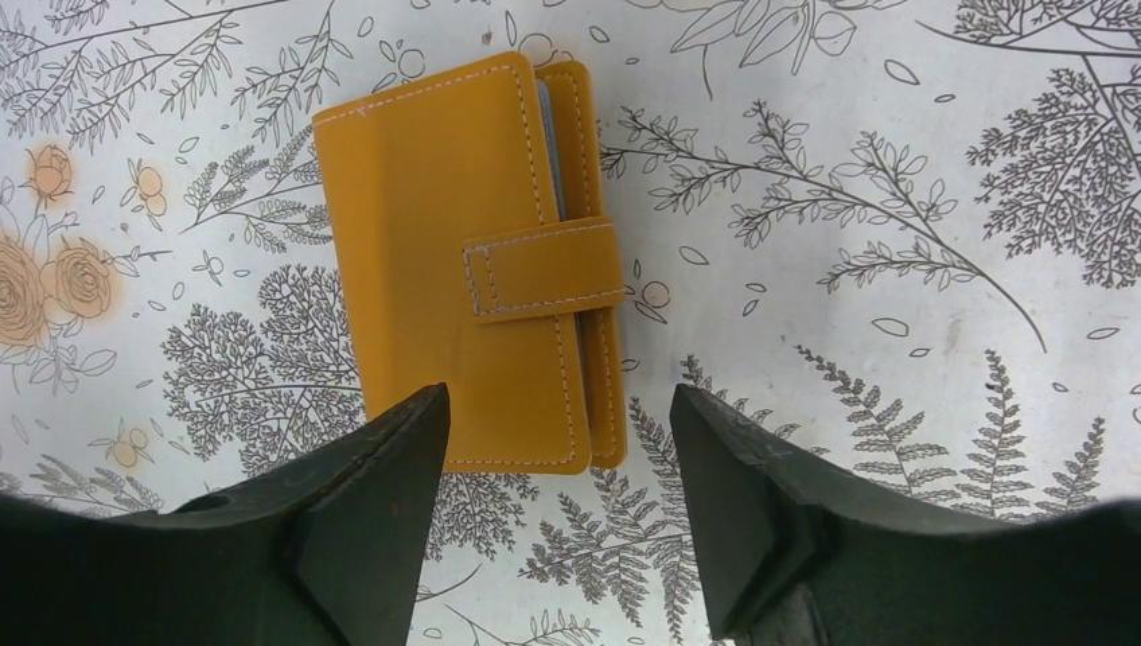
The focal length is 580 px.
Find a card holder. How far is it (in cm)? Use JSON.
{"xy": [481, 276], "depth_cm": 14.5}
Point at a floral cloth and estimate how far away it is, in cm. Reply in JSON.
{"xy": [873, 168], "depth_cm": 13.7}
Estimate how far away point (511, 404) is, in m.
0.15
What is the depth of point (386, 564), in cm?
10.0
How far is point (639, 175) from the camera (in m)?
0.15
